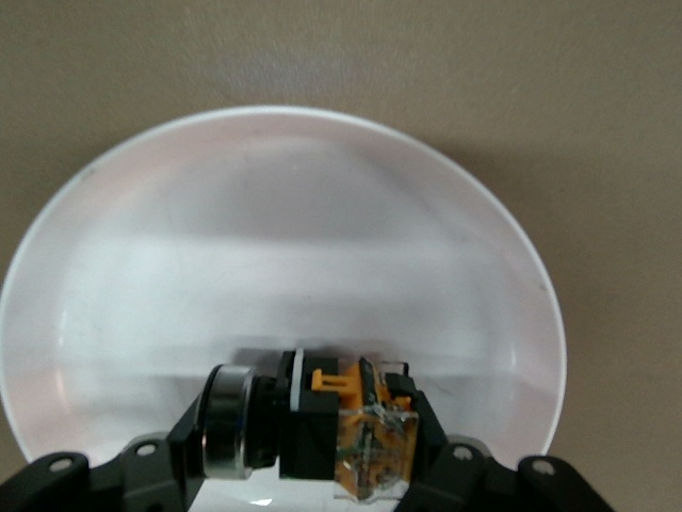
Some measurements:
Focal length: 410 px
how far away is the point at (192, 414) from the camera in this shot 13.2 centimeters
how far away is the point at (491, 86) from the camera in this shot 12.7 centimeters
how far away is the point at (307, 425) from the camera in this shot 12.5 centimeters
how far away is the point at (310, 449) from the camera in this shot 12.7 centimeters
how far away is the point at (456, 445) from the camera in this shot 11.4 centimeters
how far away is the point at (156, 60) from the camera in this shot 12.5 centimeters
